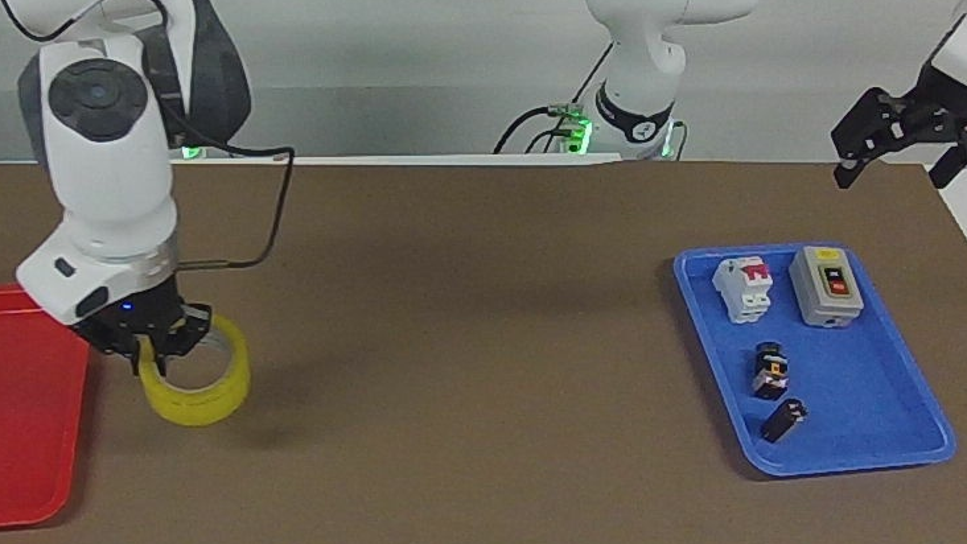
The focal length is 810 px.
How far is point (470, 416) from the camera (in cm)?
99.4
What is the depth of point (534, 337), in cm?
106.7
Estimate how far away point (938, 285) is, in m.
1.130
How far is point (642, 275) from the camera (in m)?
1.125
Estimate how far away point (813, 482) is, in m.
0.942
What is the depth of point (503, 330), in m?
1.070
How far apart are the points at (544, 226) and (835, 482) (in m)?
0.498
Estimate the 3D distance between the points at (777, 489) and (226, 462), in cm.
64.2
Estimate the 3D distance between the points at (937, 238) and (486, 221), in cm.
65.5
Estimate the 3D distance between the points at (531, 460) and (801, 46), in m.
1.419
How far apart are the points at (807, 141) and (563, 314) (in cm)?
138.5
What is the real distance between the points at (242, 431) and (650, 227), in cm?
64.6
